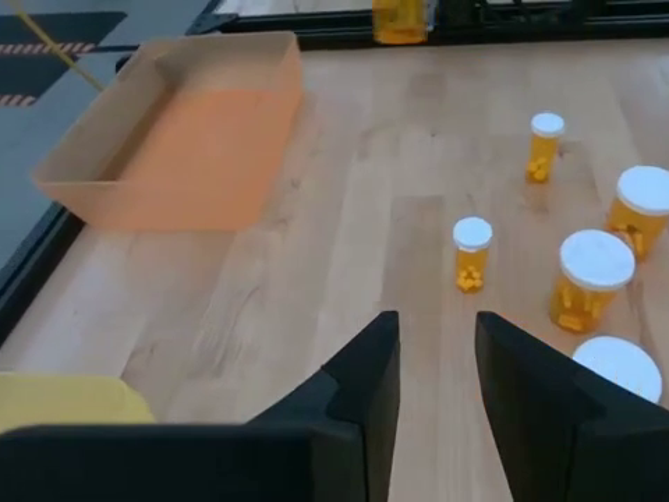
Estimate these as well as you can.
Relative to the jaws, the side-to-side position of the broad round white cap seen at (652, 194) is 16.7 centimeters right.
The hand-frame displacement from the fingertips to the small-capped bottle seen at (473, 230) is 4.1 centimeters right, 3.5 centimeters down and 20.2 centimeters forward.
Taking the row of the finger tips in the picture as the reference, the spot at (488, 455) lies below it.
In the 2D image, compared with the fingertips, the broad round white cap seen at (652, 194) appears higher.
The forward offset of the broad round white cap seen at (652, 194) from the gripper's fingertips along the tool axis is 21.3 centimeters.
